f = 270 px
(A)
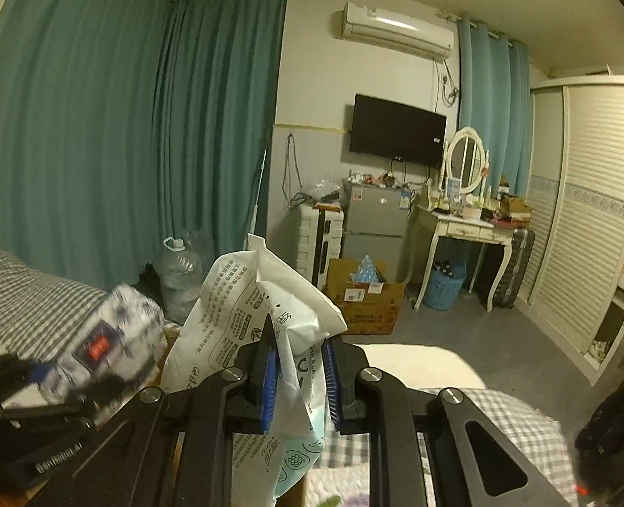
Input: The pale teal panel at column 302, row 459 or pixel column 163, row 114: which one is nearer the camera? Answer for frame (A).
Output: The pale teal panel at column 302, row 459
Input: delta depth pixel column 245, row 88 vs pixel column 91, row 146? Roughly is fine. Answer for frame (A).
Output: Approximately 2 feet
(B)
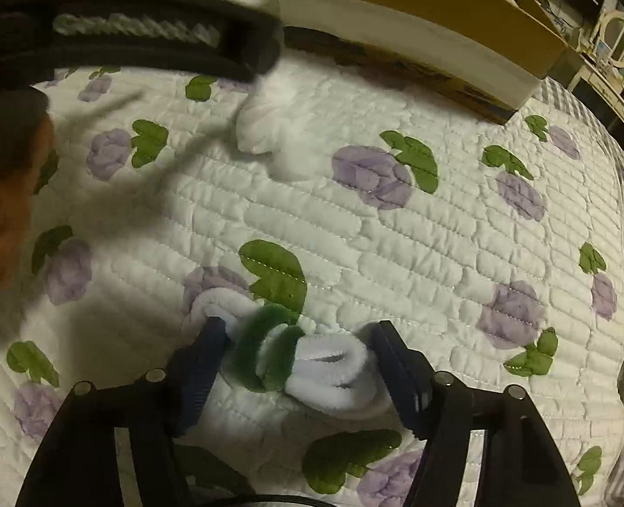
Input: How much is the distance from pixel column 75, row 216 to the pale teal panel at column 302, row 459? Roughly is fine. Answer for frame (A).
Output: Approximately 5 feet
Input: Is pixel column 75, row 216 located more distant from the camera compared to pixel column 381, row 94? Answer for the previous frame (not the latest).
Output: No
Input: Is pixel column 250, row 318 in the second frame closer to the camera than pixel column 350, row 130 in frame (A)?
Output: Yes
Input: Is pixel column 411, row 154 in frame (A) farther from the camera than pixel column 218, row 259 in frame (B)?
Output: Yes
